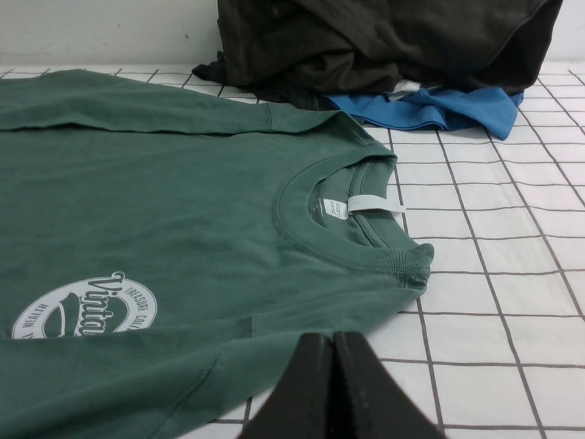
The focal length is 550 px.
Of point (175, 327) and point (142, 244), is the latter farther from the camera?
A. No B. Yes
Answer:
B.
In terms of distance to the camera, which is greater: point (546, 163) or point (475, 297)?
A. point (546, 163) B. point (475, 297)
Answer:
A.
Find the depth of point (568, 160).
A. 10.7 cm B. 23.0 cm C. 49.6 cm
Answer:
C.
